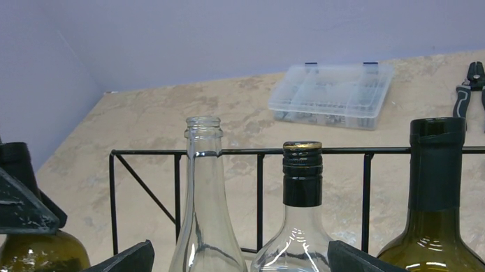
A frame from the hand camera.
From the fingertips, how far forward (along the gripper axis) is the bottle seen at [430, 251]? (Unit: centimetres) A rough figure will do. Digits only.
2
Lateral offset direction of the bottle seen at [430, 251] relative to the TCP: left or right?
right
